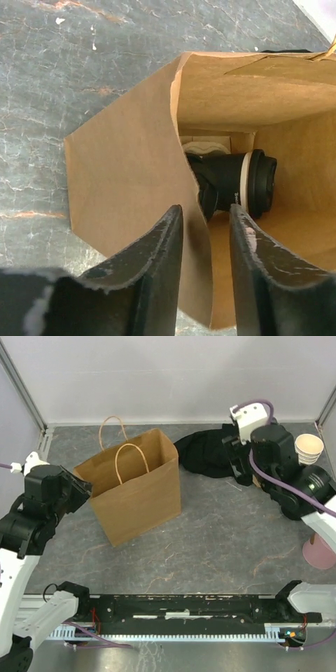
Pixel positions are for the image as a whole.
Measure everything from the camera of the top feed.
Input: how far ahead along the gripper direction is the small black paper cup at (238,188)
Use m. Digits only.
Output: 0.140
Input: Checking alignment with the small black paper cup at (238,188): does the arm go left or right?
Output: right
